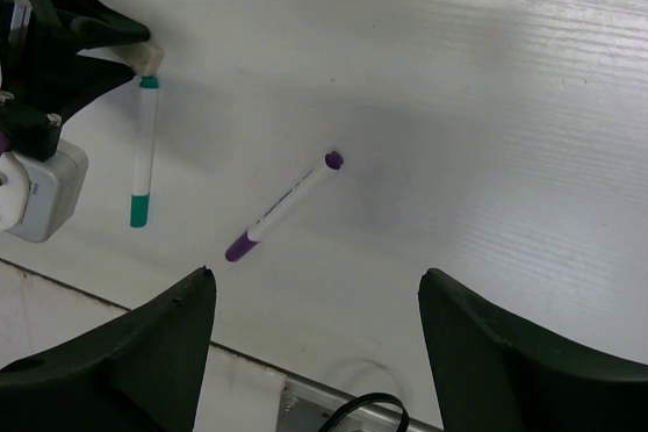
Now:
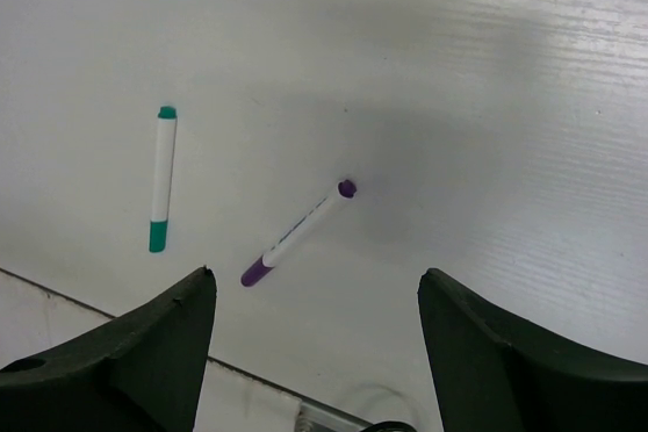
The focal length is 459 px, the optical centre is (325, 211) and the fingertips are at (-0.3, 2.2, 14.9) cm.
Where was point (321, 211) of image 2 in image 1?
[307, 184]
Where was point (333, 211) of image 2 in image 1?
[320, 184]
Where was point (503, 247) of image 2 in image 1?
[488, 219]
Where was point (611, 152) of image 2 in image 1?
[595, 122]
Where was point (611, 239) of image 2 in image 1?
[594, 209]
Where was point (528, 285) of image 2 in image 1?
[513, 256]
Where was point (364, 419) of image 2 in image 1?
[348, 393]
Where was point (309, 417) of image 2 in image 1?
[294, 392]
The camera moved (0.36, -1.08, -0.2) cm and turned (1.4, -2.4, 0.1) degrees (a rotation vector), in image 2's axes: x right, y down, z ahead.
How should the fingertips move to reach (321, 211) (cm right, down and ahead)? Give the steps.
Match in image 1: (307, 184)
Lens distortion: small
Without the rotation = (307, 184) rotated by (-1.4, 2.4, -0.1) degrees = (326, 195)
Parallax in y = 195 - 211 = -16 px
Pixels from centre = 195 - 211 = -16 px
Depth = (focal length · move down - pixels from centre · move ahead) / parallax = (459 · (-1.08) - (-16) · (-0.2)) / (-16) = (-495.72 - 3.2) / (-16) = -498.92 / (-16) = 31.2 cm
Right of the camera = (x - centre x) · depth / focal length = (321 - 325) · 31.2 / 459 = -0.3 cm
Down from the camera = (y - centre y) · depth / focal length = (211 - 211) · 31.2 / 459 = 0.0 cm
Offset = (right, down, depth) - fingertips = (-0.3, 0.0, 31.2) - (-0.3, 2.2, 14.9) = (0.0, -2.2, 16.3) cm
Would the fingertips close on that exact spot? no
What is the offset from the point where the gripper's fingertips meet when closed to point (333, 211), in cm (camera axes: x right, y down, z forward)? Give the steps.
Match in image 1: (320, 184)
Lens distortion: small
Without the rotation = (320, 184) rotated by (-1.4, 2.4, -0.1) degrees = (339, 195)
Parallax in y = 195 - 211 = -16 px
Pixels from centre = 195 - 211 = -16 px
Depth = (focal length · move down - pixels from centre · move ahead) / parallax = (459 · (-1.08) - (-16) · (-0.2)) / (-16) = (-495.72 - 3.2) / (-16) = -498.92 / (-16) = 31.2 cm
Right of the camera = (x - centre x) · depth / focal length = (333 - 325) · 31.2 / 459 = 0.5 cm
Down from the camera = (y - centre y) · depth / focal length = (211 - 211) · 31.2 / 459 = 0.0 cm
Offset = (right, down, depth) - fingertips = (0.5, 0.0, 31.2) - (-0.3, 2.2, 14.9) = (0.8, -2.2, 16.3) cm
Would the fingertips close on that exact spot? no
